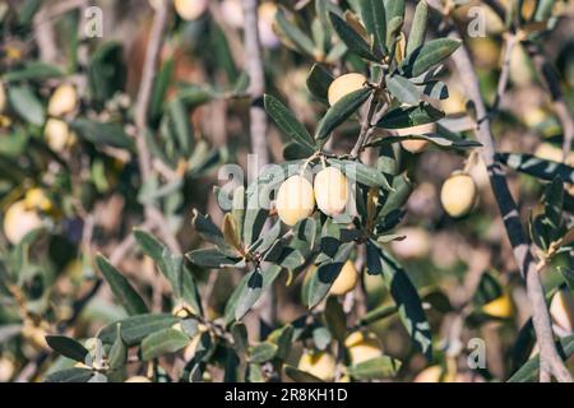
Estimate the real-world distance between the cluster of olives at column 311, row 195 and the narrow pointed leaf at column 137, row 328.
14.8 centimeters.

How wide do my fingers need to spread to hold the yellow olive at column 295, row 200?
1.6 centimeters.

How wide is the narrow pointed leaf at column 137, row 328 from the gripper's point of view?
1.3 centimeters.

